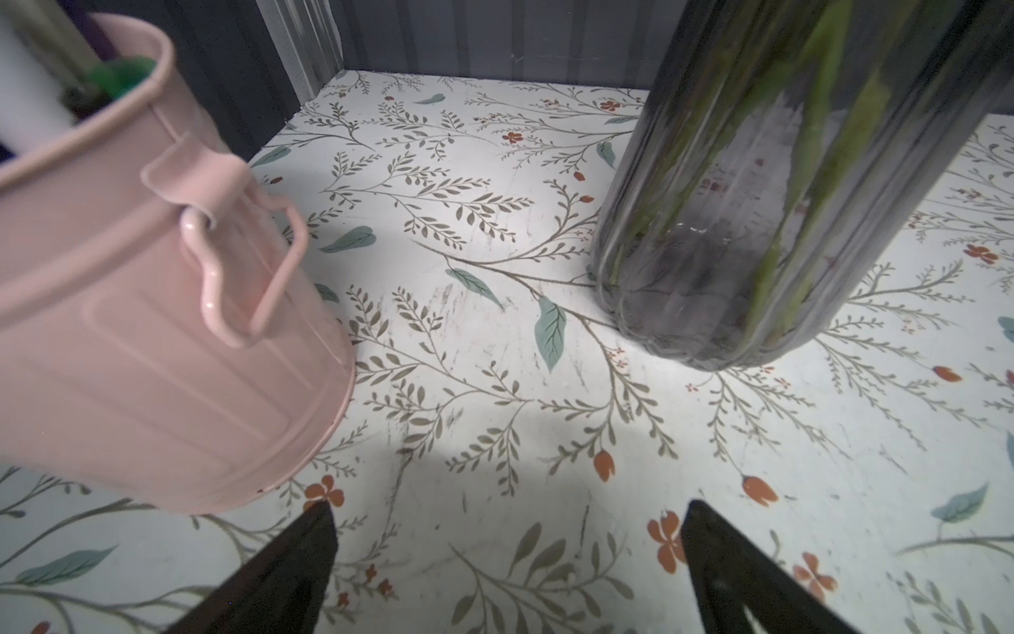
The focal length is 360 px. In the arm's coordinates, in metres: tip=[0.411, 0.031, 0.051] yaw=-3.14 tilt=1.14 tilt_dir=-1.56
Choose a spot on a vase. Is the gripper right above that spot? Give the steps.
Vase: pixel (815, 106)
Where the gripper would land: (508, 542)
Error right in the picture ≈ 0.077 m
Error up in the picture ≈ 0.074 m
Picture right, in the arm's axes = (cos(yaw), sin(yaw)) = (cos(-3.14), sin(-3.14)) = (-1.000, -0.002)
Picture up, in the arm's axes = (-sin(yaw), cos(yaw)) = (0.002, -1.000)
Move = error right × picture right + error up × picture up = 0.077 × (-1.000, -0.002) + 0.074 × (0.002, -1.000) = (-0.077, -0.074) m
Target = tip + move = (0.411, 0.031) + (-0.077, -0.074) = (0.334, -0.043) m
Distance to move = √((-0.077)² + (-0.074)²) = 0.107 m
Lined up (within 0.02 m)? 0.107 ≥ 0.02, so no
